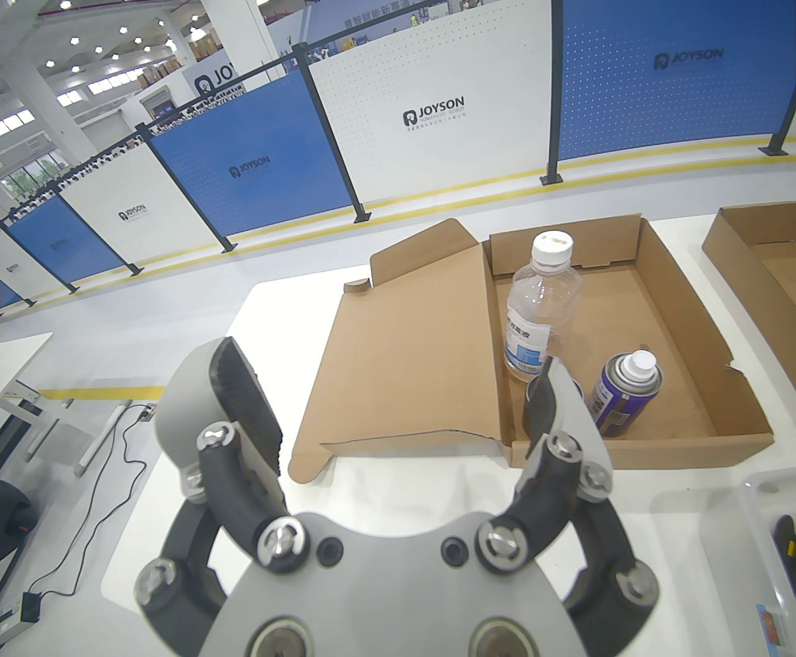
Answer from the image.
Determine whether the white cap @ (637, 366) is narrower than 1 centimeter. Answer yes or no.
No
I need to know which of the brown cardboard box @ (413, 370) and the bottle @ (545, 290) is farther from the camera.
brown cardboard box
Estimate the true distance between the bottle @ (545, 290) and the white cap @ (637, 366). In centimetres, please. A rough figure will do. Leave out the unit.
9
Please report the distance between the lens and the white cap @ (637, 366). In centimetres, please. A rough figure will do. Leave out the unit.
23
